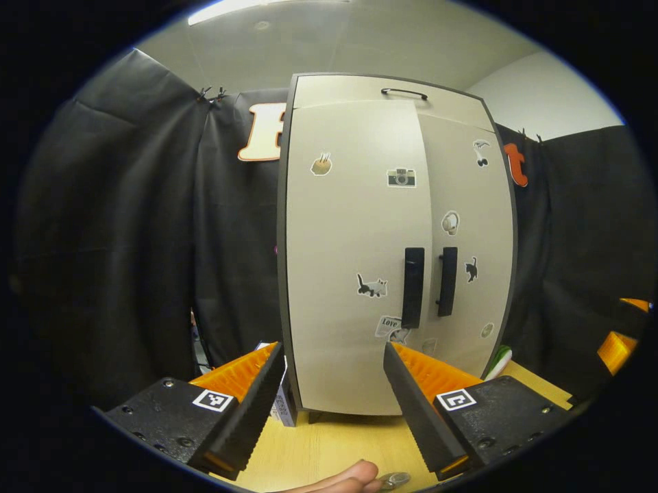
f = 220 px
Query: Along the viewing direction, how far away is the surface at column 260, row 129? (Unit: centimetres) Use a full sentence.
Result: The z-distance from the camera to the surface at column 260, row 129 is 72.9 centimetres.
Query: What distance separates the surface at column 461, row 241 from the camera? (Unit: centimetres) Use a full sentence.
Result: Measured from the camera, the surface at column 461, row 241 is 39.3 centimetres away.
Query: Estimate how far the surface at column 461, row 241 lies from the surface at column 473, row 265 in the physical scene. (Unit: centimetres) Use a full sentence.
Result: From the surface at column 473, row 265 to the surface at column 461, row 241 it is 6.9 centimetres.
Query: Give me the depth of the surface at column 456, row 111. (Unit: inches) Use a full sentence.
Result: The depth of the surface at column 456, row 111 is 14.9 inches.
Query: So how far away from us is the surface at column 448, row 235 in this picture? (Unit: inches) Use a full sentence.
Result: From the lens, the surface at column 448, row 235 is about 15.5 inches away.
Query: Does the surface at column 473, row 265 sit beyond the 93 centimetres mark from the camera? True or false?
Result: false
